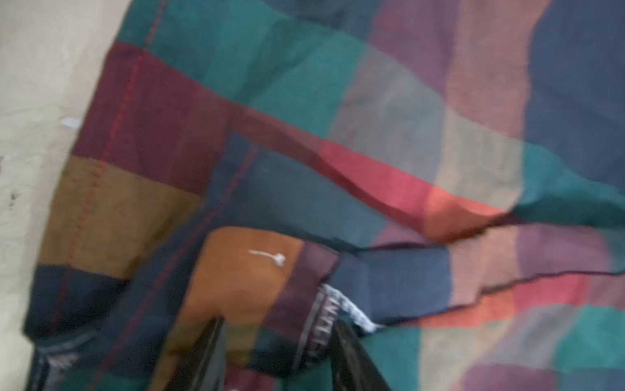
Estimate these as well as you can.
| more distant: the surface at 423,356 or the surface at 150,109 | surface at 423,356 |
| camera-nearest of the surface at 434,67 and the surface at 249,96 | surface at 249,96 |
| sensor-to-surface at 200,257 distance (meters) | 0.086 |
| far object the surface at 277,296 vs the surface at 500,232 | surface at 500,232 |
